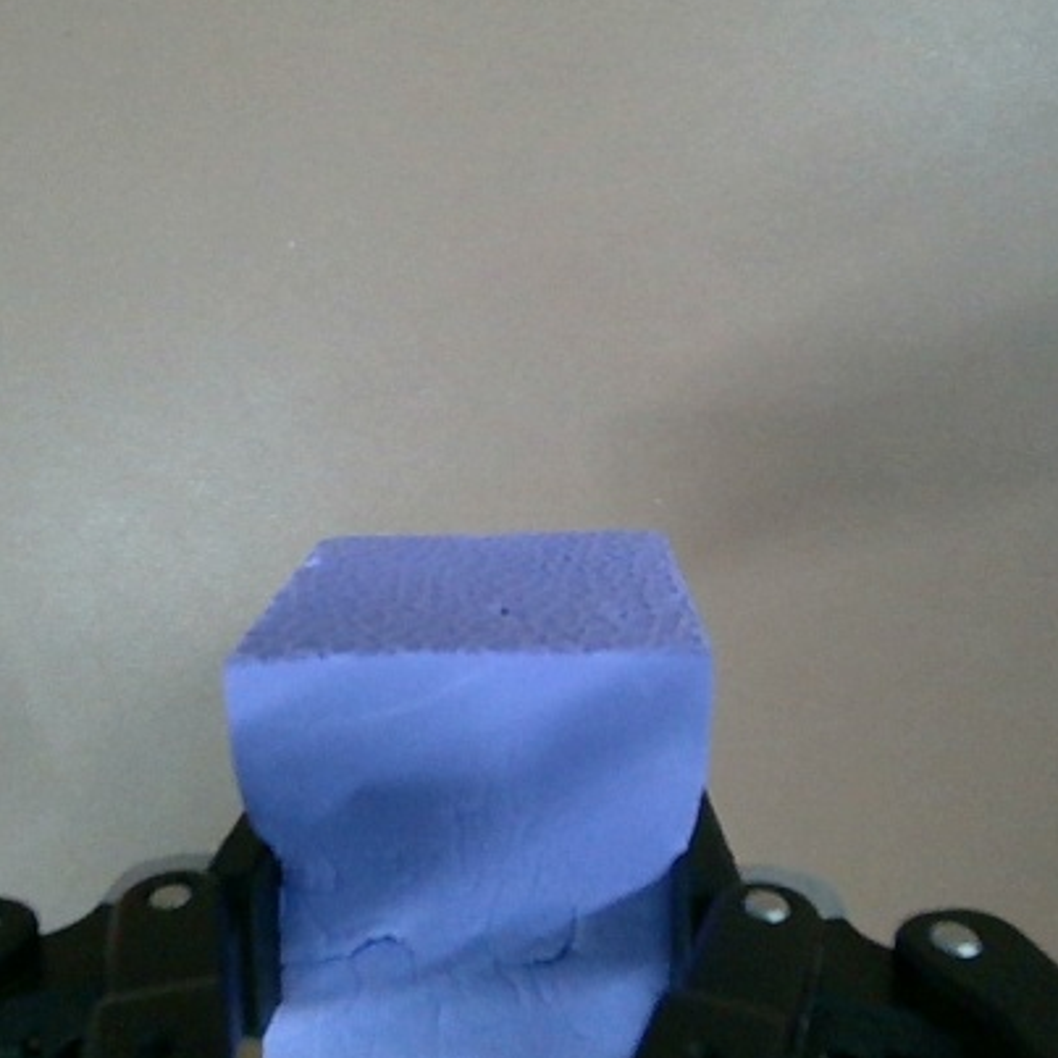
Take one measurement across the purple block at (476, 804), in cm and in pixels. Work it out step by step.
Physical size ≈ 5.7 cm
Opposite edges: (245, 804), (697, 804)
Size in the image = 697 - 245 = 452 px
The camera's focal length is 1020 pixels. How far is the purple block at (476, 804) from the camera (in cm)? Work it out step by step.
Distance from the camera = focal length * physical size / size in the image = 1020 * 5.7 / 452 = 12.9 cm
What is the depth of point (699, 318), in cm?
32.0
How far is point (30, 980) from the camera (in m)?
0.107
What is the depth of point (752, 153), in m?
0.314
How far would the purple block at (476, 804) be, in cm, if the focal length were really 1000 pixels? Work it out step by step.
Distance from the camera = focal length * physical size / size in the image = 1000 * 5.7 / 452 = 12.6 cm
